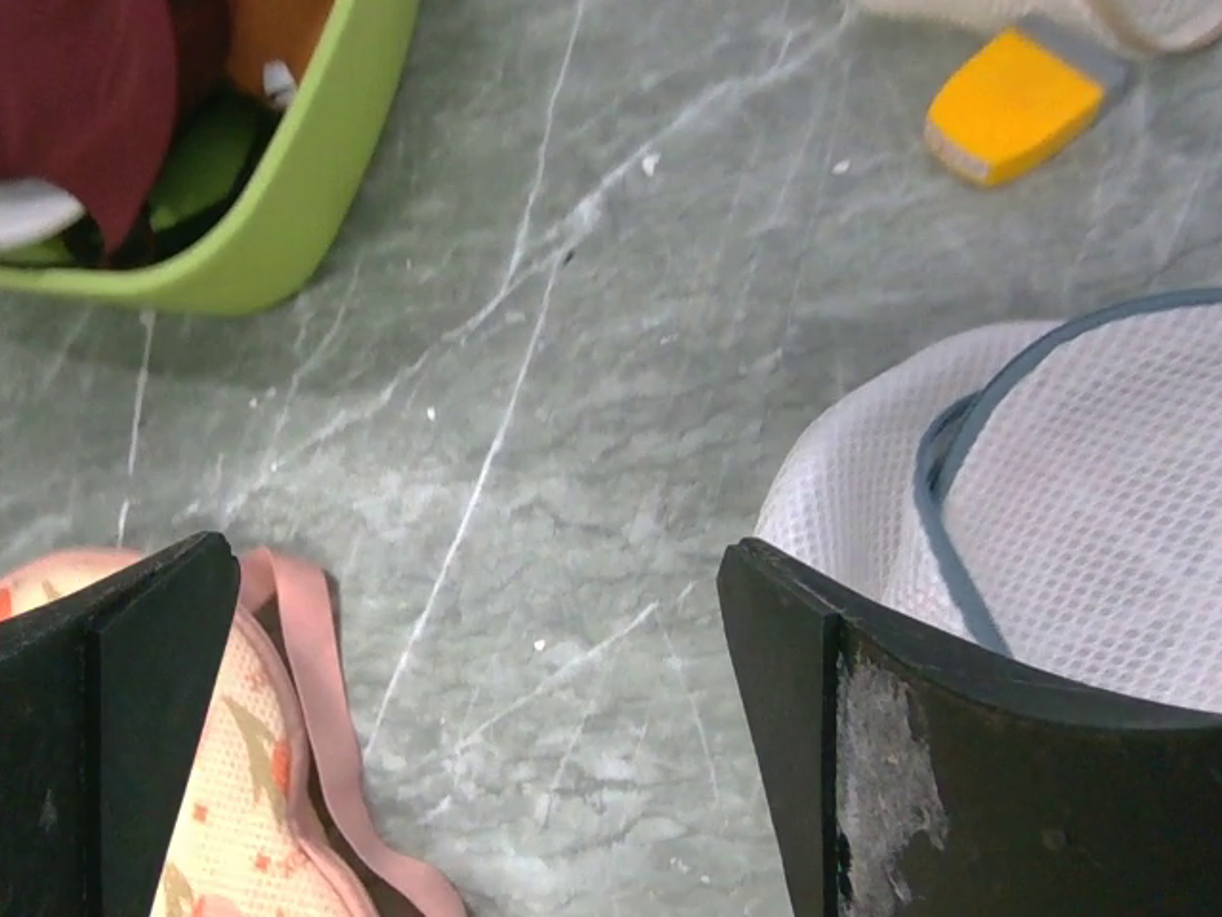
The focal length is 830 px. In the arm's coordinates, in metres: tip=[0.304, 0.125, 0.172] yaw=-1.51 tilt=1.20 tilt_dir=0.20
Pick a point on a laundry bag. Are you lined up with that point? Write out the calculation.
Laundry bag: pixel (1047, 488)
Where the gripper would land if lowered straight down: (651, 638)
Error right in the picture: about 0.118 m
Error up in the picture: about 0.029 m
Picture right, in the arm's axes = (cos(yaw), sin(yaw)) = (cos(-1.51), sin(-1.51)) = (0.061, -0.998)
Picture up, in the arm's axes = (-sin(yaw), cos(yaw)) = (0.998, 0.061)
Move = error right * picture right + error up * picture up = 0.118 * (0.061, -0.998) + 0.029 * (0.998, 0.061) = (0.036, -0.116) m
Target = tip + move = (0.304, 0.125) + (0.036, -0.116) = (0.340, 0.009) m
Length of the move = sqrt(0.036^2 + (-0.116)^2) = 0.121 m
Lined up (within 0.02 m)? 0.121 >= 0.02, so no
